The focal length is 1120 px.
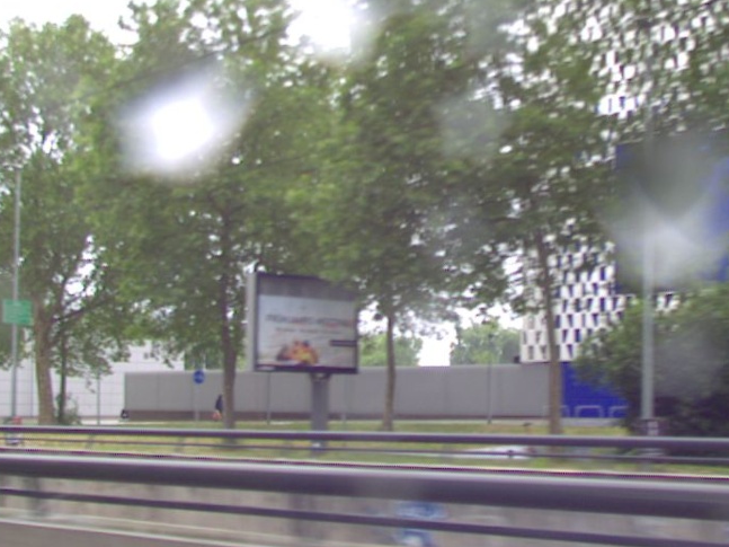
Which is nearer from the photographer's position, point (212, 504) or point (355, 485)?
point (355, 485)

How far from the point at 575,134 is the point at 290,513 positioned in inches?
647

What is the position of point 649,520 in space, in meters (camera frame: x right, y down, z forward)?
(3.29, 2.75, 12.69)

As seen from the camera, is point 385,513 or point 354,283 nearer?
point 385,513

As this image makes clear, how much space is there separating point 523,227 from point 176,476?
15225 millimetres

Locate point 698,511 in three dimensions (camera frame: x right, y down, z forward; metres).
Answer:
(3.73, 2.58, 12.31)

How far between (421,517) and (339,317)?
1971 cm

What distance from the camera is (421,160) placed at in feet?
86.0

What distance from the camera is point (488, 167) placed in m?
27.9

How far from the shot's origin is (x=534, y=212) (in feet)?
97.5

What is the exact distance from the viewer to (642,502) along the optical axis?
12745mm

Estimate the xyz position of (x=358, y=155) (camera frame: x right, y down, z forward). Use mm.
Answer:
(-113, -2741, 27485)

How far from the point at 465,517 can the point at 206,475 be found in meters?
4.91

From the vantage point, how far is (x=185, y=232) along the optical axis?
40.0m

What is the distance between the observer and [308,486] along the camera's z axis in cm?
1604

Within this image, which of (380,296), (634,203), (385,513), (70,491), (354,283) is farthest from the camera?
(380,296)

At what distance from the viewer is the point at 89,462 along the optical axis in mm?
19315

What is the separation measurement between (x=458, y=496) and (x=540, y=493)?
4.08 feet

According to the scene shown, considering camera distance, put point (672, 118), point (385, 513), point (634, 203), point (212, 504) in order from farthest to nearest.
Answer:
point (634, 203)
point (672, 118)
point (212, 504)
point (385, 513)

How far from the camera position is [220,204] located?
1399 inches

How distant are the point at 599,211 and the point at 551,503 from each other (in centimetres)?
2156

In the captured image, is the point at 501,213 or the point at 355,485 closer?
the point at 355,485

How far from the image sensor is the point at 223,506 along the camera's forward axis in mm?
17084
